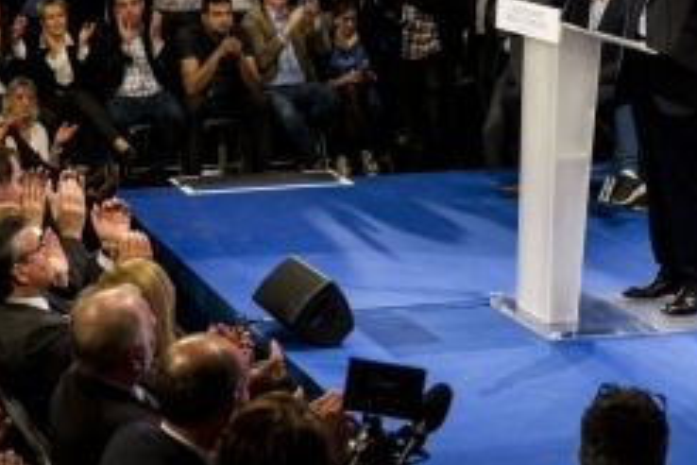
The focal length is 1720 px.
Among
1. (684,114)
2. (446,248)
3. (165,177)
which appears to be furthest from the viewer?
(165,177)

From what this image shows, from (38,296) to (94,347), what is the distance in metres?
0.80

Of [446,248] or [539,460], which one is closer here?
[539,460]

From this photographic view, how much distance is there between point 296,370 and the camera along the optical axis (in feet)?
19.1

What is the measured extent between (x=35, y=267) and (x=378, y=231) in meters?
3.37

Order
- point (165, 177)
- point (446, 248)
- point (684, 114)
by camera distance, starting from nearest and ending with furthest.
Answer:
point (684, 114)
point (446, 248)
point (165, 177)

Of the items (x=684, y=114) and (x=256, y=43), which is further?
(x=256, y=43)

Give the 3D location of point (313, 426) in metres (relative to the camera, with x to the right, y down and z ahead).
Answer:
(-0.06, 0.34, 3.09)

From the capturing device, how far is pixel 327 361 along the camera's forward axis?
19.3 ft

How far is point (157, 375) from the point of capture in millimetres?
3557

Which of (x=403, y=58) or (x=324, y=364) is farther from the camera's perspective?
(x=403, y=58)

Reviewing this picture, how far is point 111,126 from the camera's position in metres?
9.31

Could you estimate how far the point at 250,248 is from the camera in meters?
7.42

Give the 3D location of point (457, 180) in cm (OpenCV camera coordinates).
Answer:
(55, -27, 878)

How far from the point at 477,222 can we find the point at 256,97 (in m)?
2.22

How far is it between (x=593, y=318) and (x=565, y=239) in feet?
1.40

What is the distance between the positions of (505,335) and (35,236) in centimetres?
217

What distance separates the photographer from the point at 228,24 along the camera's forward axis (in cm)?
968

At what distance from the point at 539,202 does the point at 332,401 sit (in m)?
2.33

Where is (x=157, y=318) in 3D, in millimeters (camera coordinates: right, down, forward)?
(-509, 231, 4574)

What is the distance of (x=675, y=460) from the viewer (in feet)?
16.8

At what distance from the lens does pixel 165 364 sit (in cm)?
351

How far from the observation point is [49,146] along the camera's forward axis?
8.83m
